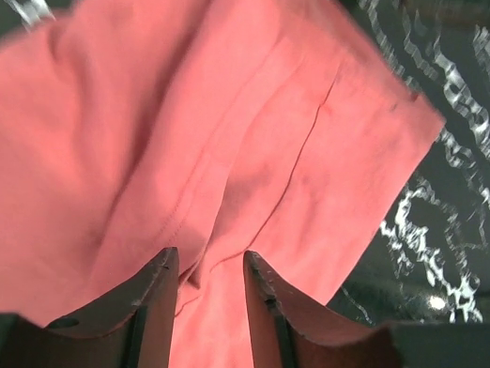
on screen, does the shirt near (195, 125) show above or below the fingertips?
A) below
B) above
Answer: B
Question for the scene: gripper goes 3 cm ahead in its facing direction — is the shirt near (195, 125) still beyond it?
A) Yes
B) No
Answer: A
